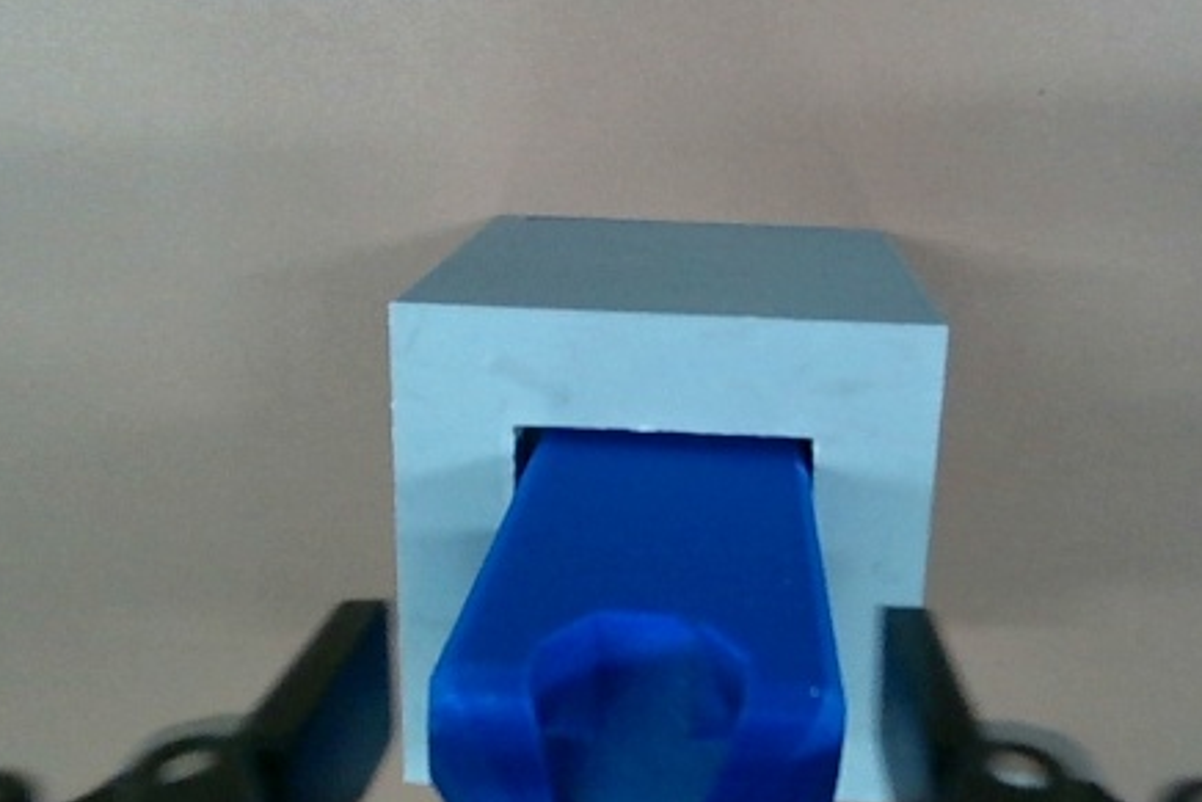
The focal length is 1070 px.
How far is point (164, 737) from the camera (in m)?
0.277
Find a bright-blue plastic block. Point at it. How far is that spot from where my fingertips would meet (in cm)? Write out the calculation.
Where the fingertips would meet: at (651, 623), depth ≈ 15.5 cm
Bright-blue plastic block: at (635, 684), depth ≈ 12.7 cm
Forward = object depth - fingertip depth = 12.7 - 15.5 = -2.8 cm
Right of the fingertips ≈ 0.0 cm
Down from the fingertips ≈ -0.2 cm
Straight-line distance = √(forward² + right² + down²) = √((-2.8)² + 0.0² + (-0.2)²) = 2.8 cm
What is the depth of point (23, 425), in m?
0.259
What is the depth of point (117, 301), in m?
0.252
